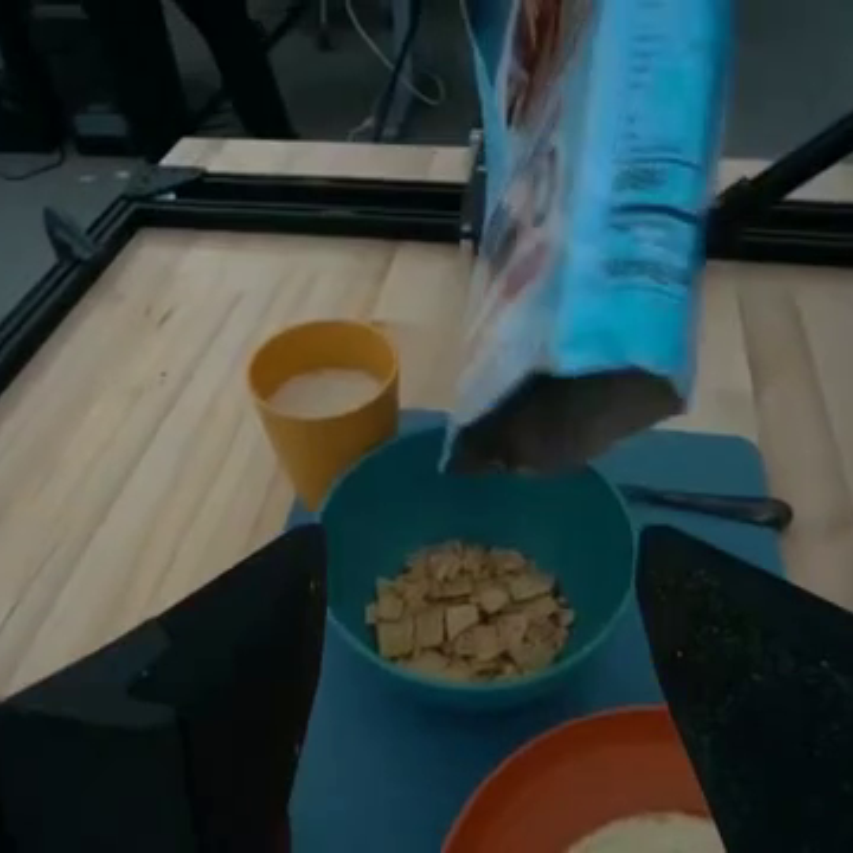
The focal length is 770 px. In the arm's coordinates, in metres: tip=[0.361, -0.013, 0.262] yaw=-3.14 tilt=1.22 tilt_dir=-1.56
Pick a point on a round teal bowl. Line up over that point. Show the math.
Round teal bowl: pixel (477, 558)
Spot straight below the gripper: below the picture
Error right in the picture ≈ 0.010 m
Error up in the picture ≈ 0.200 m
Picture right, in the arm's axes = (cos(yaw), sin(yaw)) = (cos(-3.14), sin(-3.14)) = (-1.000, -0.002)
Picture up, in the arm's axes = (-sin(yaw), cos(yaw)) = (0.002, -1.000)
Move = error right × picture right + error up × picture up = 0.010 × (-1.000, -0.002) + 0.200 × (0.002, -1.000) = (-0.010, -0.200) m
New position = tip + move = (0.361, -0.013) + (-0.010, -0.200) = (0.351, -0.213) m
Length of the move = √((-0.010)² + (-0.200)²) = 0.200 m
Lined up to begin with (within 0.02 m)? 0.200 ≥ 0.02, so no
